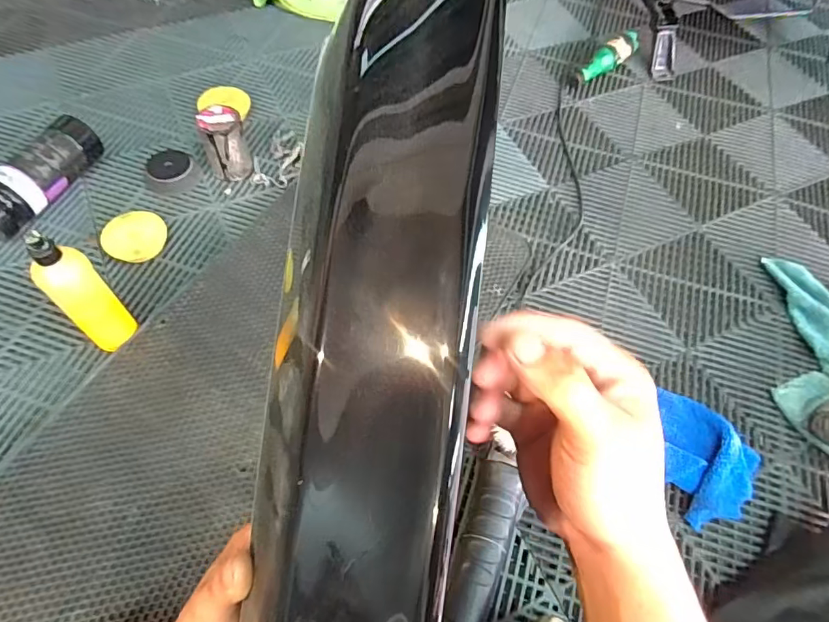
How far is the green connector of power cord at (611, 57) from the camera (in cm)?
111.5
